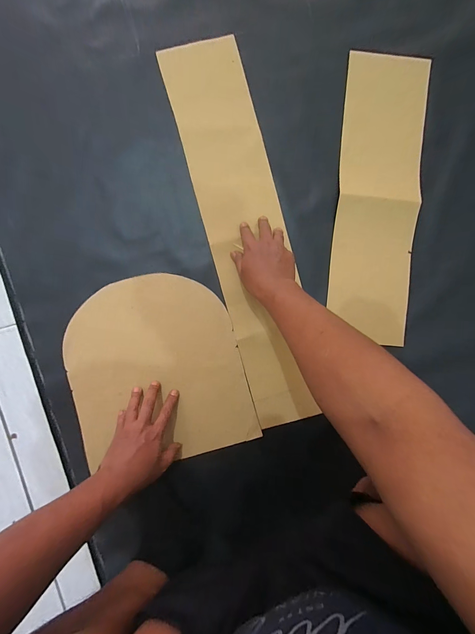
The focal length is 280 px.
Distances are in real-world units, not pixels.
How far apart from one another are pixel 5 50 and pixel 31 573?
740 millimetres

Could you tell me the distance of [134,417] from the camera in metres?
0.454

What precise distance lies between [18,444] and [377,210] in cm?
77.7

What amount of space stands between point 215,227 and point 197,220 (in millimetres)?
34

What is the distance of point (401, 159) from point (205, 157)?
35.9 centimetres

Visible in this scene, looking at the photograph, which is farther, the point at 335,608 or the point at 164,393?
the point at 164,393

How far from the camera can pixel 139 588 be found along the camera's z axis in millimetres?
354

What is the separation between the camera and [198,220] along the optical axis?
1.653ft

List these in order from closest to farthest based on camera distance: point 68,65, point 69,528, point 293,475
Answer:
point 69,528 < point 293,475 < point 68,65

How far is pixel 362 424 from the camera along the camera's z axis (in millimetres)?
238

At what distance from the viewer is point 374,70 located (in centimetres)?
51.2

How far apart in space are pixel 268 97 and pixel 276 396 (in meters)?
0.550

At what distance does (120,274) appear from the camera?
1.668 feet

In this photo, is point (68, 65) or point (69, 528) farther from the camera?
point (68, 65)

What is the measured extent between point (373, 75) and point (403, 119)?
96 millimetres

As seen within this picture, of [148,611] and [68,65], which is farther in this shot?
[68,65]

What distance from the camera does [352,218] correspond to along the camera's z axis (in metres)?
0.513

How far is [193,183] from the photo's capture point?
497mm

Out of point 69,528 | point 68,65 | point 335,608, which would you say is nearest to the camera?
point 335,608

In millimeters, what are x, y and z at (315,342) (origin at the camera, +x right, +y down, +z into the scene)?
(82, 27, 295)

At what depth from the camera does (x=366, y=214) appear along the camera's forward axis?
0.518 meters

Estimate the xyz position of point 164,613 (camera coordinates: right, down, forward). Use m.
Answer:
(-0.080, 0.328, 0.311)

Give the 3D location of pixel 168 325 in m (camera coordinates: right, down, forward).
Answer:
(-0.124, 0.015, 0.506)
